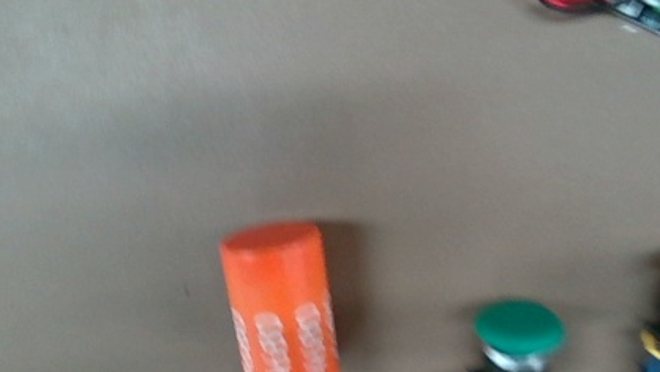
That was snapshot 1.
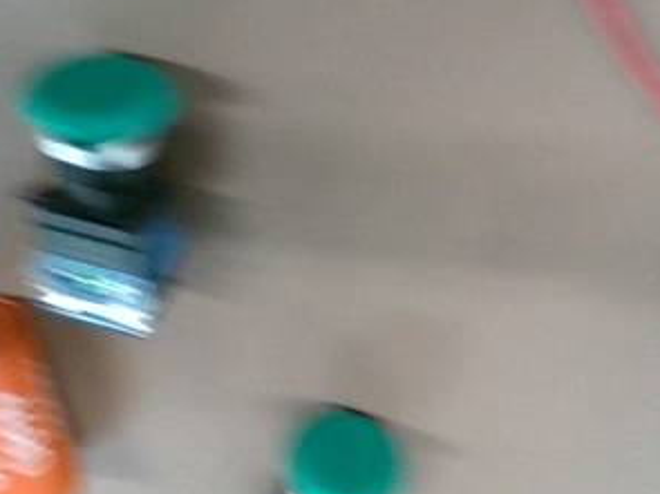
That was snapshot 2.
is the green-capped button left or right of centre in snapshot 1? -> Right.
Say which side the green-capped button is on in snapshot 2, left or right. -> Left.
